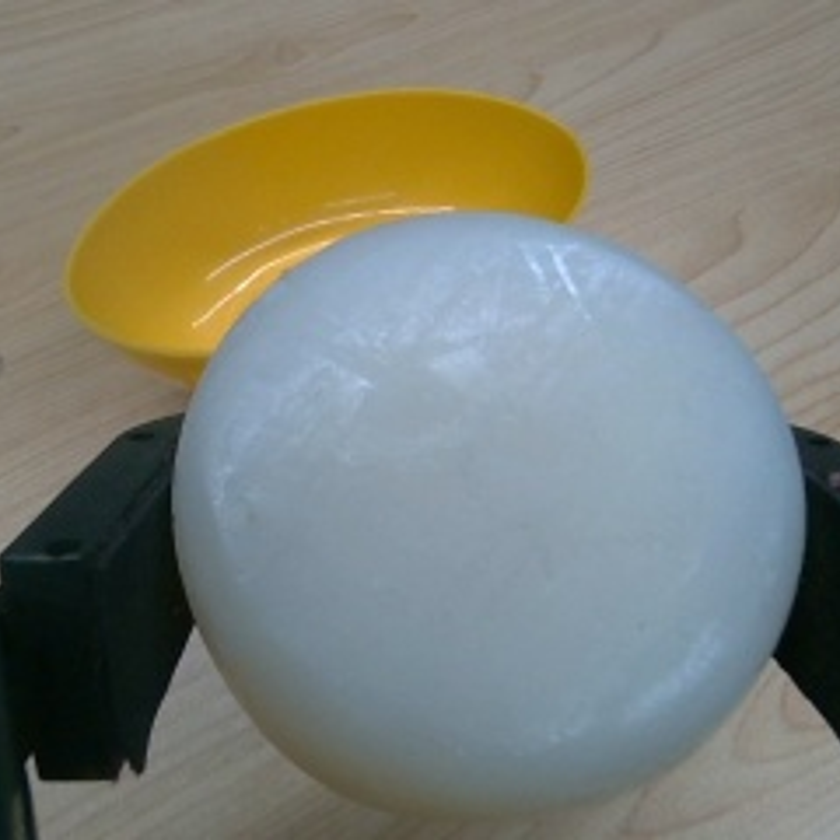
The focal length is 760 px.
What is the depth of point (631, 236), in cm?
25.3
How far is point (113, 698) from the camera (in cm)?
6.9
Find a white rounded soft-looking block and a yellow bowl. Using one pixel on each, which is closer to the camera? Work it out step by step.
White rounded soft-looking block: at (491, 495), depth ~ 7.2 cm
Yellow bowl: at (344, 166), depth ~ 20.6 cm
Comparison: 7.2 < 20.6
Closer: white rounded soft-looking block
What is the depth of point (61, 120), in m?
0.273
